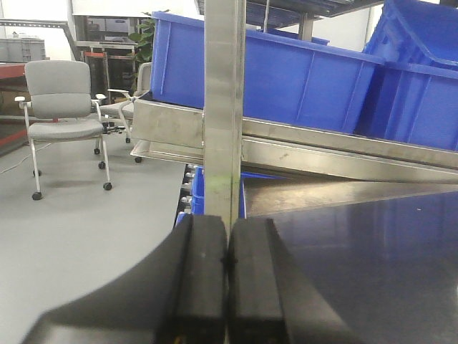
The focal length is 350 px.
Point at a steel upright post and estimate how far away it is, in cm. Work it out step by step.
Pixel: (224, 107)
Edges: (203, 119), (241, 119)
Apparent size = 241 - 203 = 38 px
Physical size ~ 6.5 cm
Depth = focal length * physical size / apparent size = 350 * 6.5 / 38 = 59.9 cm
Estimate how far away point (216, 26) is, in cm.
53.2
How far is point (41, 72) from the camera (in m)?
2.600
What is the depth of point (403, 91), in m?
0.689
